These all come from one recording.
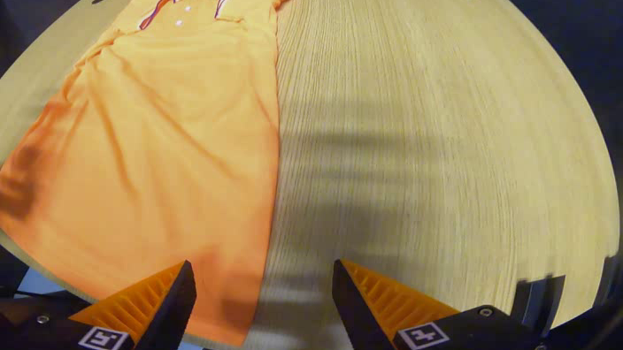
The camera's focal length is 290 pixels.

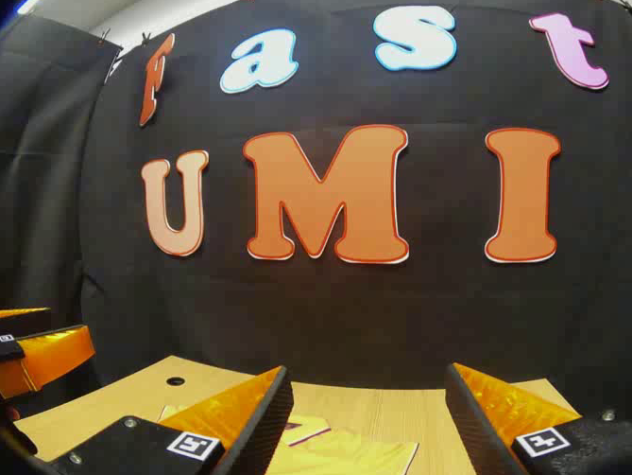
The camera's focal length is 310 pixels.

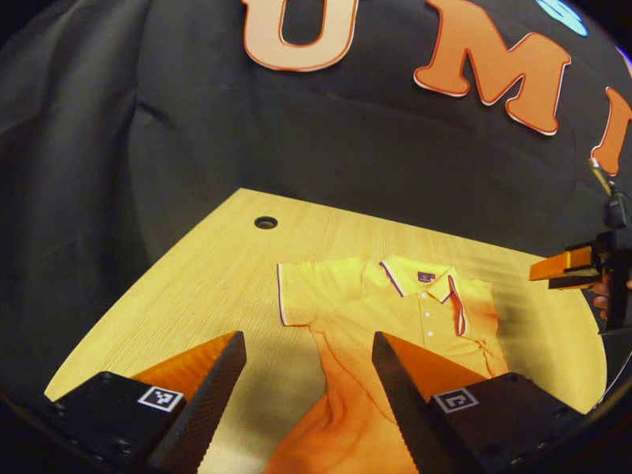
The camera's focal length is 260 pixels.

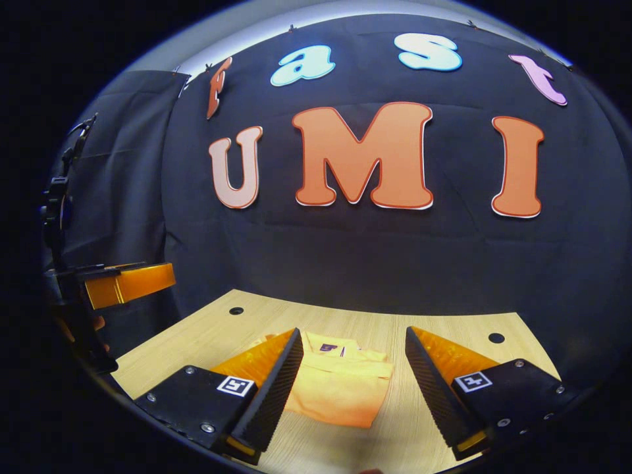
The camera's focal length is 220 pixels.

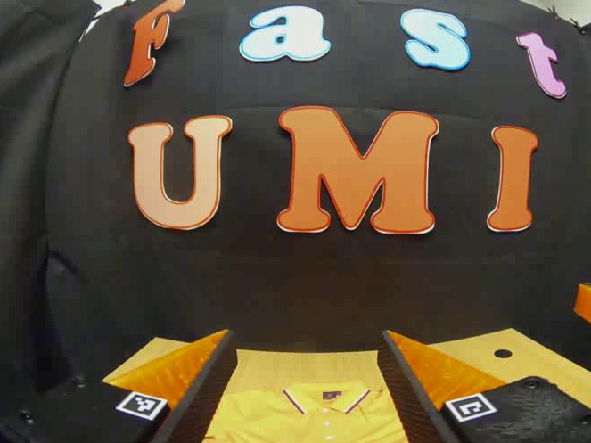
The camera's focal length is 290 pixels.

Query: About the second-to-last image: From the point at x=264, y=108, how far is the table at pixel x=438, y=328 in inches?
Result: 36.7 inches.
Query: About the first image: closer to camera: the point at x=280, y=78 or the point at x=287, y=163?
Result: The point at x=287, y=163.
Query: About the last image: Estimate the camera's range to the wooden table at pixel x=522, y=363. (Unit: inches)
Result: 18.1 inches.
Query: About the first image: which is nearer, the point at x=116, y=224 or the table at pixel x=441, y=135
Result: The point at x=116, y=224.
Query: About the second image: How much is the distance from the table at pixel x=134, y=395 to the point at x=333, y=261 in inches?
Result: 25.5 inches.
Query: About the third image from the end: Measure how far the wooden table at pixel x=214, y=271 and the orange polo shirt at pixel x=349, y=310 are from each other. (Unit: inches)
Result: 9.9 inches.
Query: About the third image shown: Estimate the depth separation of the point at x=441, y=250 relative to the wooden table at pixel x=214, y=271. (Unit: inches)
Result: 5.9 inches.
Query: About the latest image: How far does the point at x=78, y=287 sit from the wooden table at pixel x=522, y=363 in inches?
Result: 48.7 inches.
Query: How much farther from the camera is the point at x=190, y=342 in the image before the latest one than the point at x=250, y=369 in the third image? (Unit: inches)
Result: 6.3 inches.
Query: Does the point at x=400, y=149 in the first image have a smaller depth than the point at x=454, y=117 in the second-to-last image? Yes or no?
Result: Yes.
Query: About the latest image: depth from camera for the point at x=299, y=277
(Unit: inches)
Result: 27.3 inches.
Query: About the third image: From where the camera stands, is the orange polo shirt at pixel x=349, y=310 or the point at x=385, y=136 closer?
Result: The orange polo shirt at pixel x=349, y=310.
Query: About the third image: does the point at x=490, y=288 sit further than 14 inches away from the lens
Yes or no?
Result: Yes.
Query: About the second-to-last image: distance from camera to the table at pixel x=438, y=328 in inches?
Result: 18.4 inches.
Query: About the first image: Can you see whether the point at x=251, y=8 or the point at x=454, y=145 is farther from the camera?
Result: The point at x=251, y=8.
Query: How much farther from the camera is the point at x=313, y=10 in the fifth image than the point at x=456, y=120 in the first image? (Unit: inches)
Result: 14.0 inches.
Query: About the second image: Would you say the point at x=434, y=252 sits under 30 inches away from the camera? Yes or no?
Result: Yes.
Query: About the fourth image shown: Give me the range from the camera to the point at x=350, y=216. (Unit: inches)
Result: 21.5 inches.
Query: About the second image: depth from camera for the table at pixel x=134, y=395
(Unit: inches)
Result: 21.9 inches.
